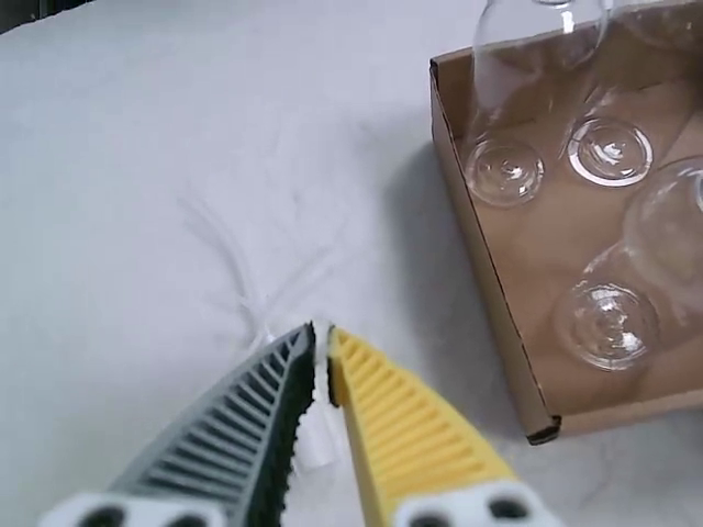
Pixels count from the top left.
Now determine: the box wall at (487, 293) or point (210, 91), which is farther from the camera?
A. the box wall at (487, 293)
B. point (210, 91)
B

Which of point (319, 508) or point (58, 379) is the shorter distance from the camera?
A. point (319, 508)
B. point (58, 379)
A

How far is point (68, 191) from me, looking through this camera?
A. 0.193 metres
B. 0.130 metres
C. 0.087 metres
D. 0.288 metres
D

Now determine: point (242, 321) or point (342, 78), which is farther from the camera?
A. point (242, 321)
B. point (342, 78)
B

